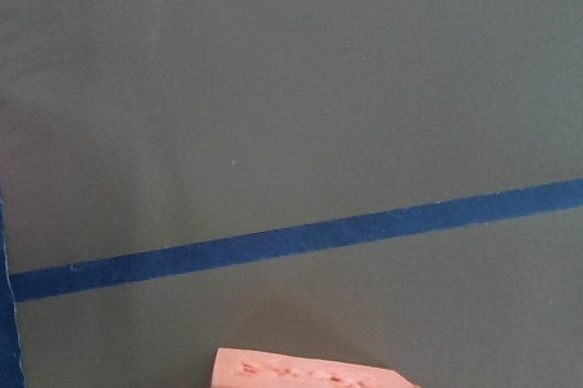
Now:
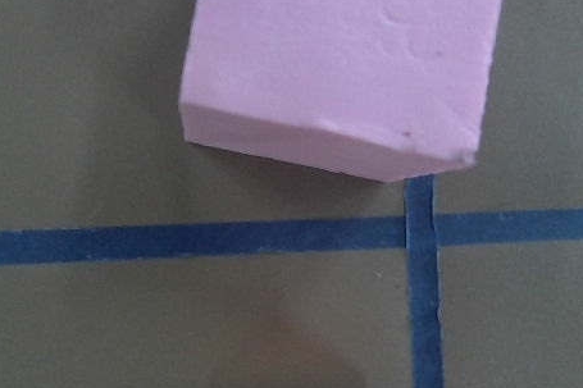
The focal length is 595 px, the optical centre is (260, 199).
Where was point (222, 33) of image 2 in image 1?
out of view
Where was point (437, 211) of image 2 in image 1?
[12, 272]
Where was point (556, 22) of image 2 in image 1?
[108, 89]
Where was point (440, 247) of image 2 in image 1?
[17, 304]
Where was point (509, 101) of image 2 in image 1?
[70, 165]
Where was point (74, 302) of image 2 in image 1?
out of view
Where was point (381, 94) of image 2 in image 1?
out of view
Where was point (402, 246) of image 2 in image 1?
out of view
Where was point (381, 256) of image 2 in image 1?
out of view
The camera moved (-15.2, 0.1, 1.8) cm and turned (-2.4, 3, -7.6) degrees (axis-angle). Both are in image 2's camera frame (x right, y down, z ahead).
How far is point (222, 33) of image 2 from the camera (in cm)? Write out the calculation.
Match in image 1: out of view, so can't triangulate
Estimated depth ≈ 11.8 cm
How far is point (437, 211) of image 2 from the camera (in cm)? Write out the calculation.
Match in image 1: (12, 272)
Lens distortion: small
Corrected for the turn = (12, 272) rotated by (2.4, -3, 7.6) degrees = (-31, 212)
Parallax in x = -31 - 437 = -468 px
Pixels from centre = -31 - 260 = -291 px
Depth = (focal length * move right - pixels from centre * move ahead) / parallax = (595 * (-15.2) - (-291) * 1.8) / (-468) = (-9044 - (-523.8)) / (-468) = -8520.2 / (-468) = 18.2 cm
